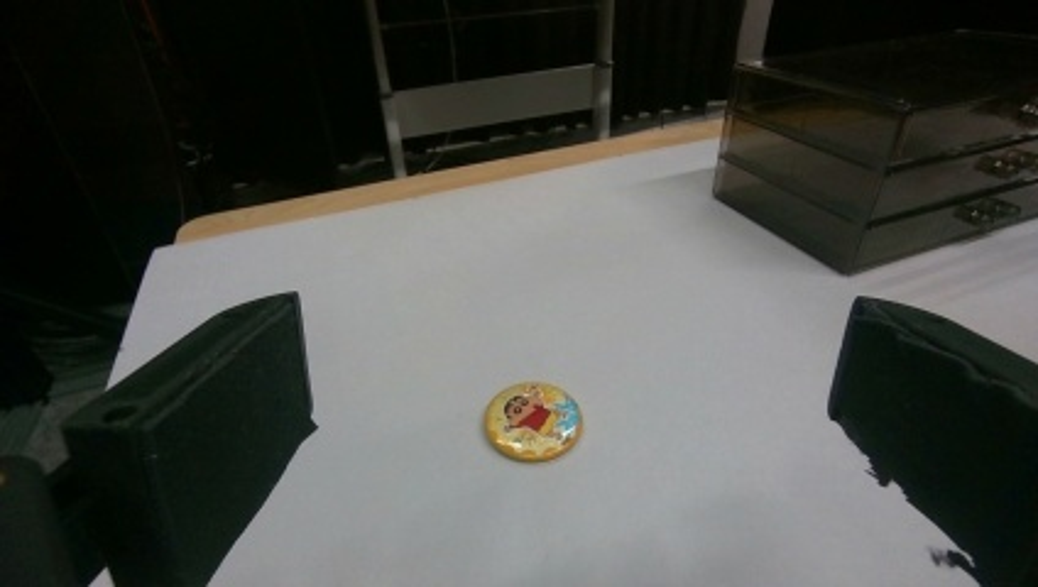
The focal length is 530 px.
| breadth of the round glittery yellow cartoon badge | 43 millimeters |
